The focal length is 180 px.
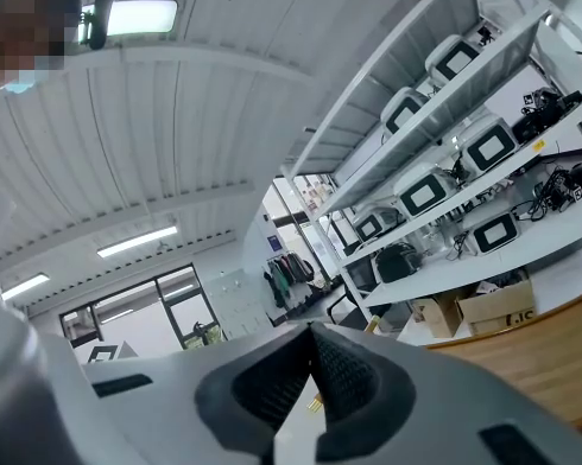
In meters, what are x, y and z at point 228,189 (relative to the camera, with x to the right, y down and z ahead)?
(-1.009, -0.696, 2.833)

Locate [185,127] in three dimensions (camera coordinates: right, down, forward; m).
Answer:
(-1.101, -1.077, 1.611)

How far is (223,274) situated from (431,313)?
3.664m

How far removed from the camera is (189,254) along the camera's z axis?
3.921 m

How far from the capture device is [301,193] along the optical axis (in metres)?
1.468

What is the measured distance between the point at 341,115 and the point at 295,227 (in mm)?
4851

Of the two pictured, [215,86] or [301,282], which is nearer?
[215,86]

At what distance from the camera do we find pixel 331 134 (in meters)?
1.223

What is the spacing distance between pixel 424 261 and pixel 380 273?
37.4cm

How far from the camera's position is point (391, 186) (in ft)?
4.521

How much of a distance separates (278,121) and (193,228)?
8.671 feet

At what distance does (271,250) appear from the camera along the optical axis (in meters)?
4.821

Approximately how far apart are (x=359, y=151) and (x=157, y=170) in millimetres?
2224

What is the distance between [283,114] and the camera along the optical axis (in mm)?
2031

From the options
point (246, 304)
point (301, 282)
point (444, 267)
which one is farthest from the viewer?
point (301, 282)

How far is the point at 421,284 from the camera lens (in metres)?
0.940

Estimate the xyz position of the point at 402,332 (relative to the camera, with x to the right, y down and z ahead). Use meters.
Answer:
(0.923, 0.855, 1.225)

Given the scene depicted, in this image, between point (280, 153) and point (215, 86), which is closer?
point (215, 86)

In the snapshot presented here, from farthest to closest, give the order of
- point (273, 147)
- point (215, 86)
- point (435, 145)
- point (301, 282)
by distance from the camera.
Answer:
point (301, 282)
point (273, 147)
point (215, 86)
point (435, 145)

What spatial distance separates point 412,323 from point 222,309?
3.360 meters

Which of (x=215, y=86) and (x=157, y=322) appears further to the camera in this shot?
(x=157, y=322)

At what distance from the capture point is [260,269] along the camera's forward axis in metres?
4.420

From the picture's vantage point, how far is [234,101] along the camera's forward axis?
5.291 feet
